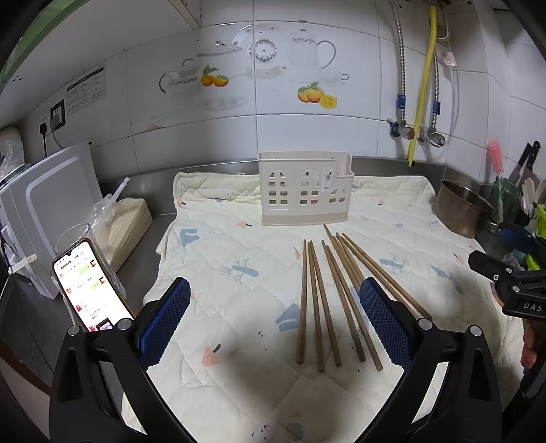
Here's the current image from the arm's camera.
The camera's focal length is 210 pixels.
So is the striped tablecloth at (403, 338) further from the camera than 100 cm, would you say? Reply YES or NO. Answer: No striped tablecloth in view, so I can't say.
